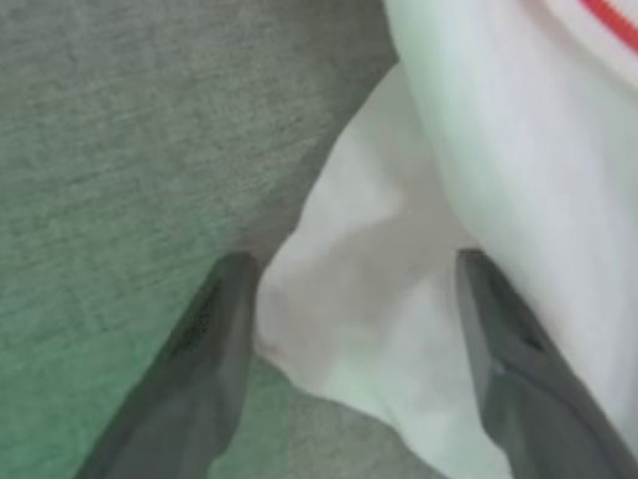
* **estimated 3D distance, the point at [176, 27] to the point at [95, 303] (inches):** 2
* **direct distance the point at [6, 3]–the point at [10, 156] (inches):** 1
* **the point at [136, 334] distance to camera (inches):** 5
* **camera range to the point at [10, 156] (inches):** 5
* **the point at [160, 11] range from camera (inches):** 5
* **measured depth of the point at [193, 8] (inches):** 5
